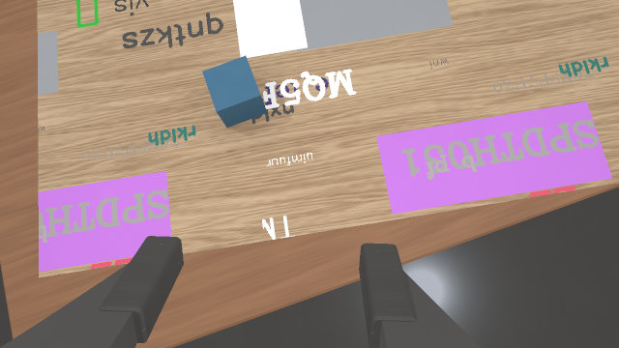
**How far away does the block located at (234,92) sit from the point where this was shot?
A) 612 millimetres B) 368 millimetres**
B

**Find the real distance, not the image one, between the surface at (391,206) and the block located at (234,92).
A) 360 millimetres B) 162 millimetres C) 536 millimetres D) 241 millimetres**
B

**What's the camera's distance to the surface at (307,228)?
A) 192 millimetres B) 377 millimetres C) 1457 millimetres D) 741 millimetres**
B

